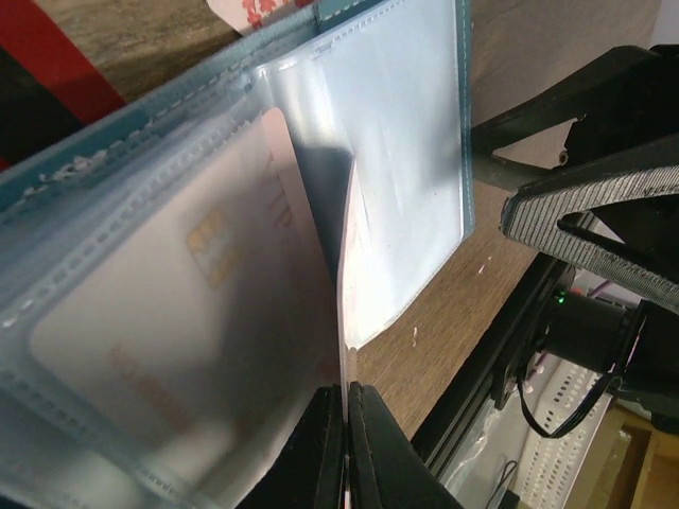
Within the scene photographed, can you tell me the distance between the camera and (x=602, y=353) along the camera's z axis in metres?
0.34

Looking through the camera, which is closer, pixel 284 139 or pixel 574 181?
pixel 284 139

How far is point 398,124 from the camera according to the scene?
0.11 m

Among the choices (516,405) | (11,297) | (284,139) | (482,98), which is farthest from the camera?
(516,405)

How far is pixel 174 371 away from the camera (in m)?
0.07

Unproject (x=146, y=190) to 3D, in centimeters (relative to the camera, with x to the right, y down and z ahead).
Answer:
(-2.7, -0.9, 5.7)

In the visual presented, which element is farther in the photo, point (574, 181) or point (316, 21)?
point (574, 181)

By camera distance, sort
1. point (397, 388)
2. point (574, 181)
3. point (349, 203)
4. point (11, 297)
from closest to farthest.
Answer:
point (11, 297), point (349, 203), point (574, 181), point (397, 388)

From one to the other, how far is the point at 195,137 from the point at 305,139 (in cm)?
2.9

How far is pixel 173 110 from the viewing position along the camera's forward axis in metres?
0.07

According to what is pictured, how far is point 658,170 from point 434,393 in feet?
0.56

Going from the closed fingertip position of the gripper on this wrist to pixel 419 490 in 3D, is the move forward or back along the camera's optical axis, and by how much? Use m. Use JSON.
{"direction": "back", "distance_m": 0.042}

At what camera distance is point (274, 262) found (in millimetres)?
83

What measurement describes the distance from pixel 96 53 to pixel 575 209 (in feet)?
0.40

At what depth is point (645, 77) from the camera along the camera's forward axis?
0.489ft

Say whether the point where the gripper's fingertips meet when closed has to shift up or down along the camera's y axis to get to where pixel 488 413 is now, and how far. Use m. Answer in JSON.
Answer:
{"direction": "down", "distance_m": 0.099}

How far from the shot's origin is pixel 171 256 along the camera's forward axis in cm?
6.2

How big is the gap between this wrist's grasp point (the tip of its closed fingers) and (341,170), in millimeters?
55

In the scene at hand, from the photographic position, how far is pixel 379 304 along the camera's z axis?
136 millimetres

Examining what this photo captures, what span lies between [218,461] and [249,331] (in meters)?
0.03

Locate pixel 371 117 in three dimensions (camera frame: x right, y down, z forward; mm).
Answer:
(7, -34, 99)

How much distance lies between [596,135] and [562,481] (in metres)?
0.71

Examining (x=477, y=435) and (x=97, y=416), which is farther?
(x=477, y=435)

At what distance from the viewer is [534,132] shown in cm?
15.7

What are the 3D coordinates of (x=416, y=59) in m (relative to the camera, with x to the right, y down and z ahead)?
(0.018, -0.050, 0.105)

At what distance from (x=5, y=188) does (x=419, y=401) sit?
0.21 m

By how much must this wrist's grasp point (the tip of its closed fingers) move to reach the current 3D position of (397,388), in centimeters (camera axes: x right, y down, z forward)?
(2.5, 2.7, 10.0)
